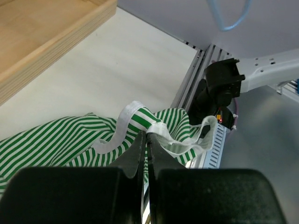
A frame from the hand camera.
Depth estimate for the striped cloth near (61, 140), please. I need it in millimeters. 347 millimeters
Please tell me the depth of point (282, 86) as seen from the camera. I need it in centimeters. 66 centimeters
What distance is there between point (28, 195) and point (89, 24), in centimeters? 56 centimeters
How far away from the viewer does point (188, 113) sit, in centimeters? 49 centimeters
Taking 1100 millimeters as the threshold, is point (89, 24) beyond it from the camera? no
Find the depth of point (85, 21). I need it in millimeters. 487 millimeters
